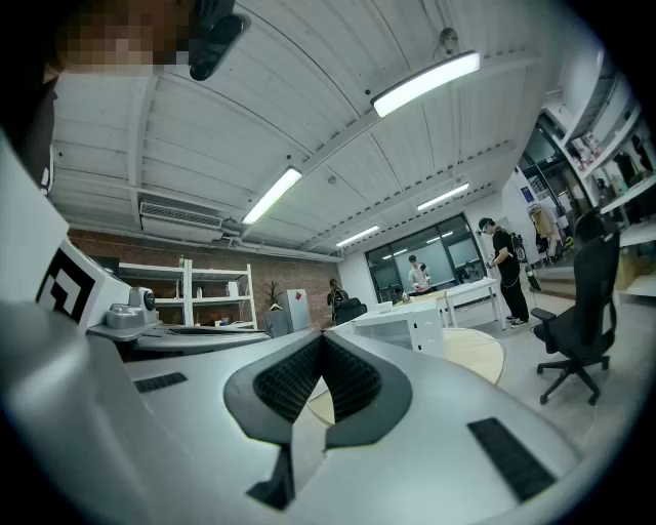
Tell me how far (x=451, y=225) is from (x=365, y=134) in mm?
4355

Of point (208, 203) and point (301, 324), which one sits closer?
point (208, 203)

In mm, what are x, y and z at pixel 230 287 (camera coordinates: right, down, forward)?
(-1558, 483, 2262)

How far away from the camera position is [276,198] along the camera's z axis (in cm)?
188.4

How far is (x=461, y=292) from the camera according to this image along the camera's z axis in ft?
6.132

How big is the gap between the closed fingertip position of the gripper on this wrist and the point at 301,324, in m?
3.248

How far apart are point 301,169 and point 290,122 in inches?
23.99

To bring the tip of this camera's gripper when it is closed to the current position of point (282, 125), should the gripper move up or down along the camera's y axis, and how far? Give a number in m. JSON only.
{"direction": "up", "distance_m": 1.466}

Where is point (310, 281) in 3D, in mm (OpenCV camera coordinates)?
(-487, 707, 4591)

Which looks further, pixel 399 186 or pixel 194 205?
pixel 399 186

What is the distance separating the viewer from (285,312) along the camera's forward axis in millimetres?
3003

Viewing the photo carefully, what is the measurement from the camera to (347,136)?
4.712 ft

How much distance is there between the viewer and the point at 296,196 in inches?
100.16

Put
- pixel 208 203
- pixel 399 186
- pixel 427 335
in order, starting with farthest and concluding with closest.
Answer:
pixel 399 186 > pixel 208 203 > pixel 427 335

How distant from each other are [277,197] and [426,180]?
2848 millimetres

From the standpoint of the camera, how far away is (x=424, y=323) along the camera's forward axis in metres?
0.572

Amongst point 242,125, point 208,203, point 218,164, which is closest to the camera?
point 242,125

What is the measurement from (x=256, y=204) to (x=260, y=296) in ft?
7.008

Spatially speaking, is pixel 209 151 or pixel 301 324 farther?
pixel 301 324

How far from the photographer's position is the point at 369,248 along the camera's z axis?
5.252 m

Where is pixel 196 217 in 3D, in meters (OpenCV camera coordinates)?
(-2.056, -0.632, 1.996)

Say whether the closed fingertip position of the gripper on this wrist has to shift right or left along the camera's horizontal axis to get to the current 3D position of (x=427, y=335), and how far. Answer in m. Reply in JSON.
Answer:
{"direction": "right", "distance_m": 0.445}

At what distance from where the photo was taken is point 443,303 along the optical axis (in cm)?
216.2

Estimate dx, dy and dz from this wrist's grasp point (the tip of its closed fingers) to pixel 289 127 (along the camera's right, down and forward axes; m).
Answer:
(-0.391, -1.465, 1.263)

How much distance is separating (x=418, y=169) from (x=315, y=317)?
4255mm

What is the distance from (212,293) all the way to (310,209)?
2473mm

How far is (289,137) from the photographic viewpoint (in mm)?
1473
